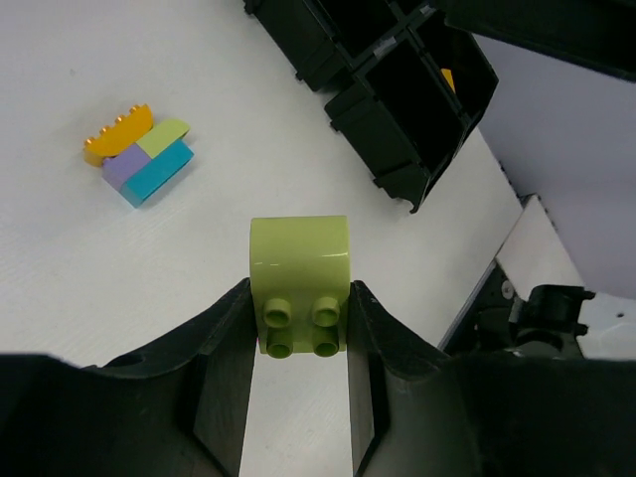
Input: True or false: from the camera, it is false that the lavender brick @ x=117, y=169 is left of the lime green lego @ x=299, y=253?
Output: False
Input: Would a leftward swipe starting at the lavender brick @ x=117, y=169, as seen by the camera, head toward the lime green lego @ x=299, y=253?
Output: No
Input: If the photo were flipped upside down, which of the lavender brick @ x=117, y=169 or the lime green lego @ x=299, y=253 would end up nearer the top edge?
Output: The lime green lego
